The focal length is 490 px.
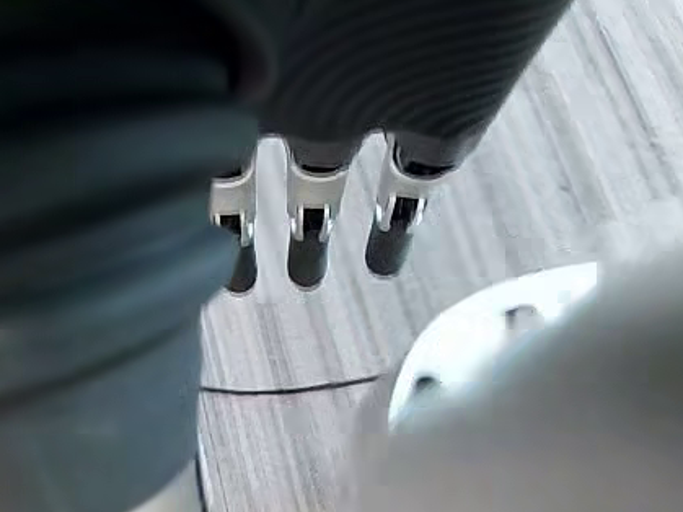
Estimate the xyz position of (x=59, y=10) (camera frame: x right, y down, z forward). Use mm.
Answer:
(-24, -21, 43)

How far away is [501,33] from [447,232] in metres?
0.482

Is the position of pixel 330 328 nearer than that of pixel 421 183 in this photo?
No

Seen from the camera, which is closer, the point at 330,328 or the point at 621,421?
the point at 621,421

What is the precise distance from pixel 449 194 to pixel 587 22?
0.201 m

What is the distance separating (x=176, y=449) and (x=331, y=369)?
1.675ft

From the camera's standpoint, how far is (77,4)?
1.73 inches

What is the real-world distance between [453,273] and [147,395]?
0.507m

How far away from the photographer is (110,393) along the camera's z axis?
0.056 meters

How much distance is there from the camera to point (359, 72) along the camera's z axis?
8.3 cm

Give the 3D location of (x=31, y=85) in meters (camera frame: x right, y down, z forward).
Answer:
(-0.028, -0.015, 0.043)

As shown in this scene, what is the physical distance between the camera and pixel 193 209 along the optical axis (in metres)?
0.062

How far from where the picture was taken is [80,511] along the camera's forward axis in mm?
59

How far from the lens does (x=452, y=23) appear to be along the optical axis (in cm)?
7.8

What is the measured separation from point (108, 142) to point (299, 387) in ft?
1.815

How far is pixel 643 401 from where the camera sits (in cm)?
14.6

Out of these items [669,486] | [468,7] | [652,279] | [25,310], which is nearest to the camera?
[25,310]

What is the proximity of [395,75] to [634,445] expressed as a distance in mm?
122

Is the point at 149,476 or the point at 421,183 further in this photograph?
the point at 421,183

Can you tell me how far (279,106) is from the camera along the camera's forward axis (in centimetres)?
8.4

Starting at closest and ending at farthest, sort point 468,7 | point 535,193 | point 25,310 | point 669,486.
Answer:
point 25,310
point 468,7
point 669,486
point 535,193

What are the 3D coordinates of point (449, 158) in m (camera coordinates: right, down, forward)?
(0.025, -0.023, 0.129)

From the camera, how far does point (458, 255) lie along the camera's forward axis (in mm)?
549
